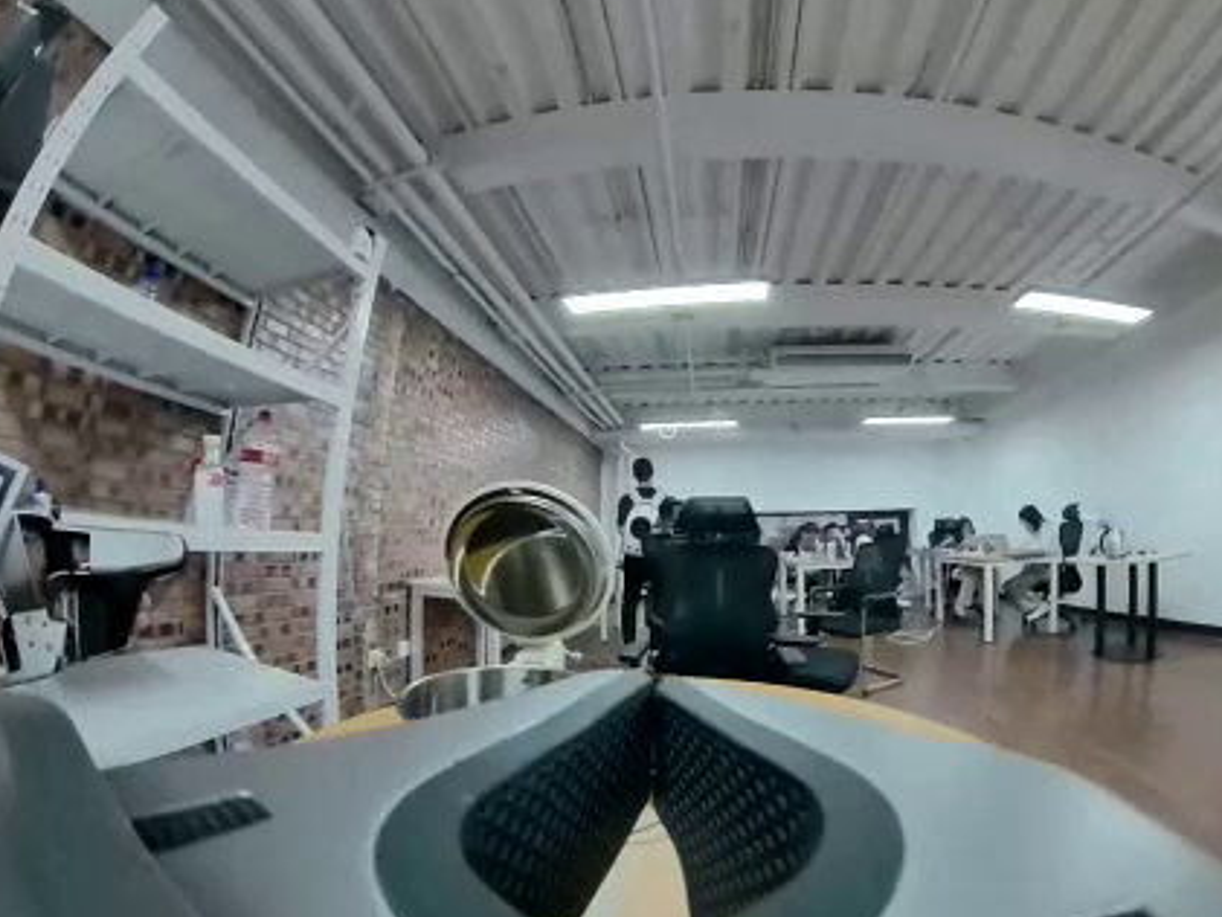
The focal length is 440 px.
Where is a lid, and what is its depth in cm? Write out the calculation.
Location: (521, 567)
Endpoints: (448, 564), (611, 564)
Span in pixels = 611 - 448 = 163 px
Actual span ≈ 11.5 cm
Distance from the camera = focal length · actual span / span in pixels = 440 · 11.5 / 163 = 31.0 cm
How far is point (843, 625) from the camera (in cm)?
221.8
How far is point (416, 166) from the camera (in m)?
1.456
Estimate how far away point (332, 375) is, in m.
1.595
